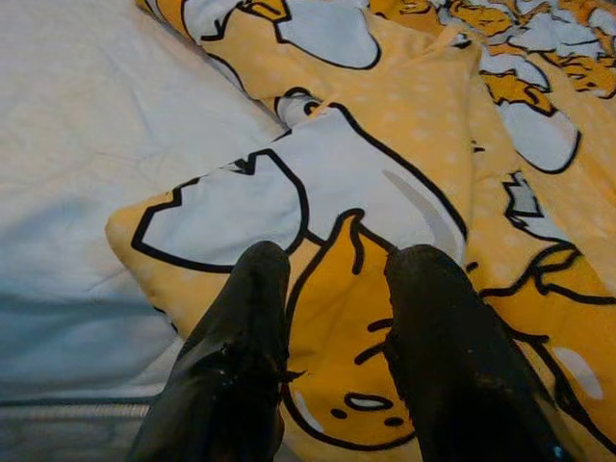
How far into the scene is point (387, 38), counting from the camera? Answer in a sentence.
I'd estimate 44.4 cm.

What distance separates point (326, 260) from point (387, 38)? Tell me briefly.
Around 31.4 cm, point to point.

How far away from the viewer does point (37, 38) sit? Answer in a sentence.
Point (37, 38) sits about 42.2 cm away.

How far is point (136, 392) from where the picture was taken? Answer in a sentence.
I'd estimate 28.1 cm.

